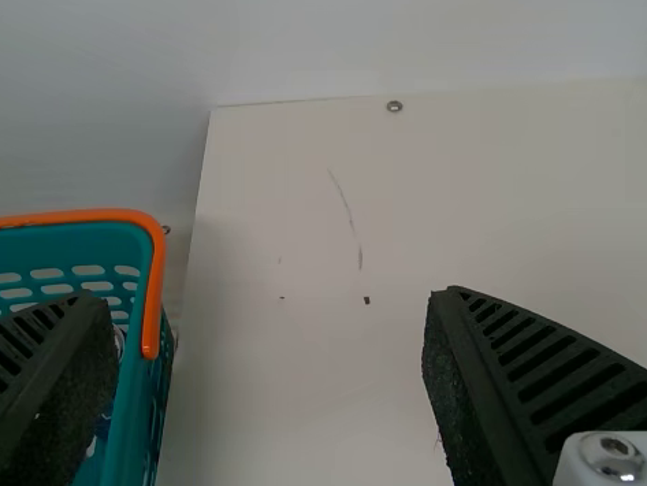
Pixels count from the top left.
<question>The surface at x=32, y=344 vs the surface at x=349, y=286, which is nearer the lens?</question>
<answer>the surface at x=32, y=344</answer>
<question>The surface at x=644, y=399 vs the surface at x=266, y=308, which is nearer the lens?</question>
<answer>the surface at x=644, y=399</answer>
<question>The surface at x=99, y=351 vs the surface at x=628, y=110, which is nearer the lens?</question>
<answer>the surface at x=99, y=351</answer>
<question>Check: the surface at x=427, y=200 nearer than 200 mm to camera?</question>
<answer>no</answer>
